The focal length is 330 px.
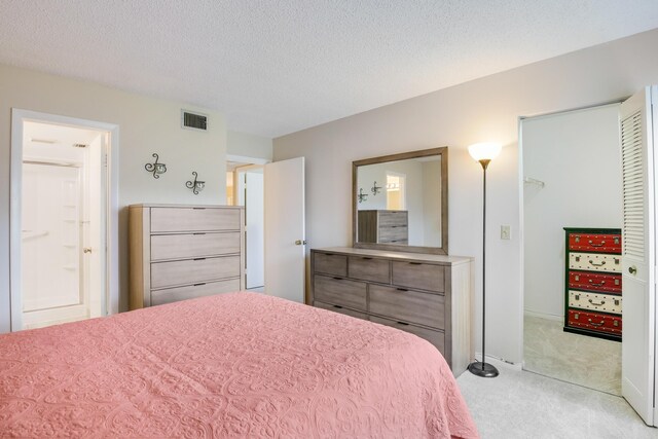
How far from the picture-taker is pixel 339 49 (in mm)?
2320

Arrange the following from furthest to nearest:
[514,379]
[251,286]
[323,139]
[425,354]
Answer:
1. [251,286]
2. [323,139]
3. [514,379]
4. [425,354]

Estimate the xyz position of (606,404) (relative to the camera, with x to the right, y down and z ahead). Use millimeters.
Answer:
(1764, 1178, 2133)

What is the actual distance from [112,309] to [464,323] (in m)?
3.06

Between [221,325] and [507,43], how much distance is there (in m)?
2.50

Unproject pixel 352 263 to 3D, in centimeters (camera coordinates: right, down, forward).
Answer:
(22, 42, 321)

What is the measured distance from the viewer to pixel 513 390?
2352 mm

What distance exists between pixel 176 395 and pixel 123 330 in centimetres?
79

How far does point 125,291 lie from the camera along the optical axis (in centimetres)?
311

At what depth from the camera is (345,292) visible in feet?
10.7

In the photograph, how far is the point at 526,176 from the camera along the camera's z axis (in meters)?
3.95

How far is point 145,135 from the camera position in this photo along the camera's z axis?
3223 mm

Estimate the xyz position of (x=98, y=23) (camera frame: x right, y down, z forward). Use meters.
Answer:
(-1.37, -1.16, 1.99)

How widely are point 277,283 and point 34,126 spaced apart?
122 inches

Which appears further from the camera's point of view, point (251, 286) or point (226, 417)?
point (251, 286)

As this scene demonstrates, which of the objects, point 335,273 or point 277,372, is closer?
point 277,372

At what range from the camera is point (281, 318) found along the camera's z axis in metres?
1.78

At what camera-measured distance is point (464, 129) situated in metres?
2.93

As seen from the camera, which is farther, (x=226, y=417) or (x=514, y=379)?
(x=514, y=379)

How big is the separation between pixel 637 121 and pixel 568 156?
6.35 ft

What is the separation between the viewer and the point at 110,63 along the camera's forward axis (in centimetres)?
251

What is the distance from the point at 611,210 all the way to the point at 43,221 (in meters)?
6.51

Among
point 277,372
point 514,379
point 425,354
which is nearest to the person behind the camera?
point 277,372
